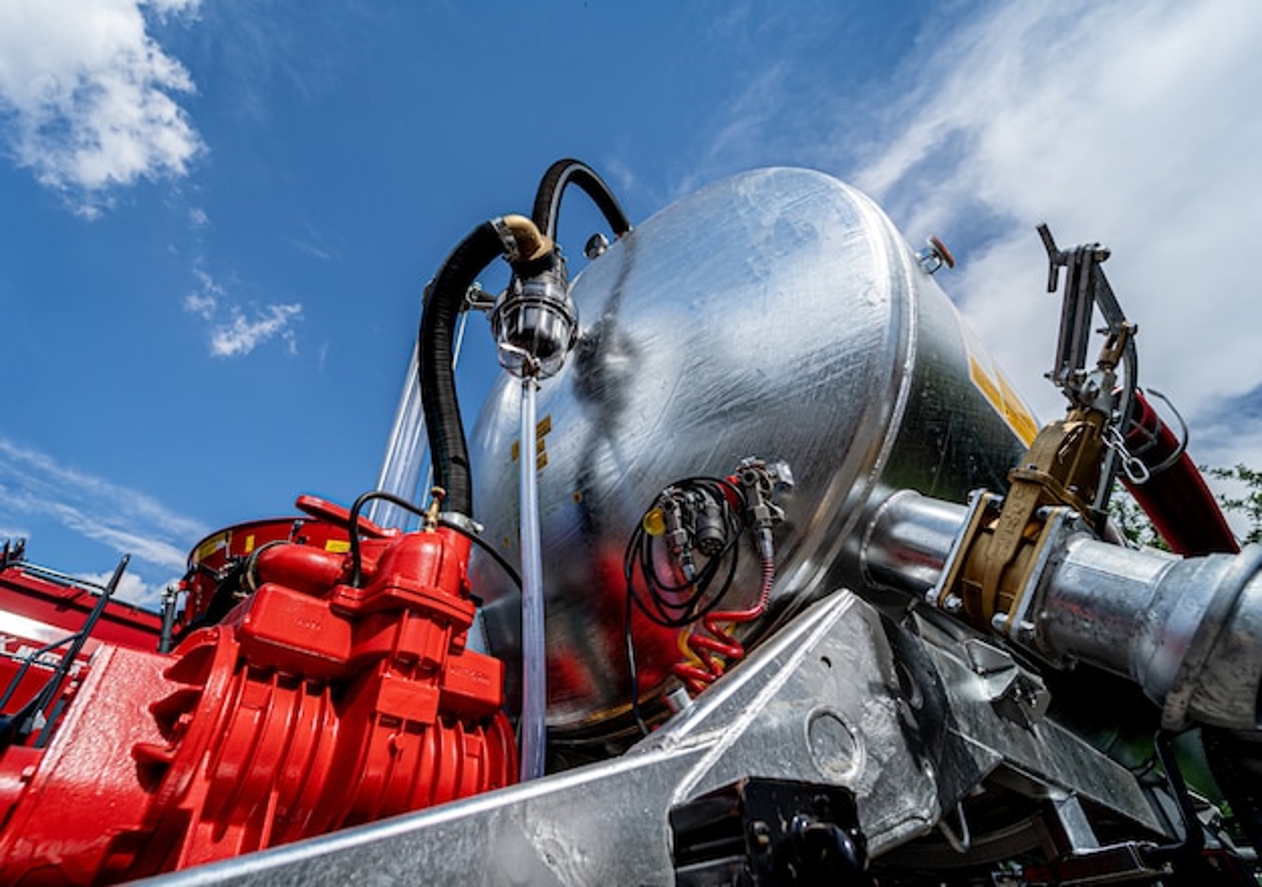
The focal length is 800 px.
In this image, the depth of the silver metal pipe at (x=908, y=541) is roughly 169.9 centimeters.
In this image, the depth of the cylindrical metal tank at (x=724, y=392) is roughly 194.6 centimeters.
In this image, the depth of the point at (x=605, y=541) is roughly 203.7 centimeters.
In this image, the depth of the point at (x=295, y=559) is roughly 167.5 centimeters.
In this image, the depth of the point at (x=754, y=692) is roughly 131.6 centimeters.
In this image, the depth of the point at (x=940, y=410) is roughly 190.8 centimeters.
